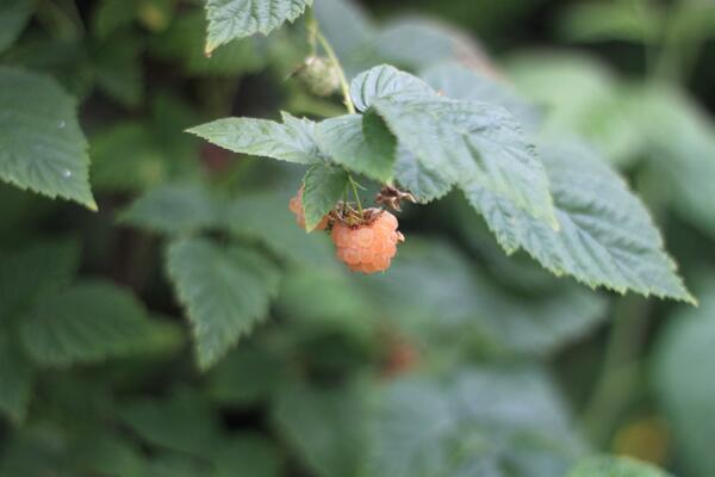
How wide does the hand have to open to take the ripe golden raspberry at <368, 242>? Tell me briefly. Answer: About 0.018 m.
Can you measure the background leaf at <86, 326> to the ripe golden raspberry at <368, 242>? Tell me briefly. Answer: Roughly 0.158 m.
